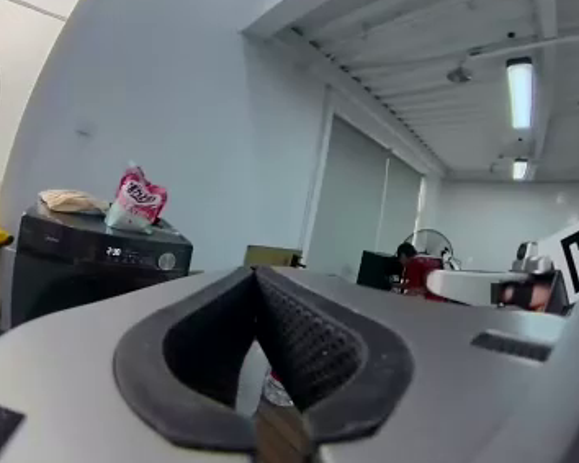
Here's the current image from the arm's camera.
**Could you figure out which of point [305, 49] and point [409, 126] is farther away?
a: point [305, 49]
b: point [409, 126]**
b

**Checking: how far is point [398, 269] from point [305, 49]?
a: 2.59 m
b: 5.52 m**
a

**How far apart are point [377, 267] and point [288, 51] in real space, point to point?
a: 2.55 m
b: 5.02 m**
a

